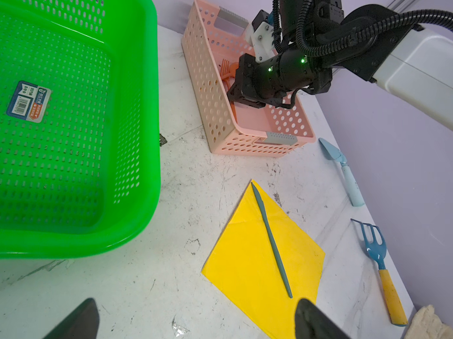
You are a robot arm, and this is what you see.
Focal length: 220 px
Operator: What lateral offset separates the green basket @ <6, 186> from the gripper's fingertips?
Options: 20.0 cm left | 20.0 cm right
Robot: 20.0 cm left
Operator: What lateral offset separates the pink basket @ <234, 137> from the gripper's fingertips?
Options: 6.0 cm left | 6.0 cm right
Robot: 6.0 cm right
Operator: find the forward offset of the green basket @ <6, 186> from the fingertips along the gripper's axis
Options: 26.6 cm | 14.8 cm | 47.8 cm
Robot: 14.8 cm
Operator: how far do I still have to push forward to be even with the pink basket @ <234, 137>
Options: 16.0 cm | 28.4 cm
Robot: 28.4 cm
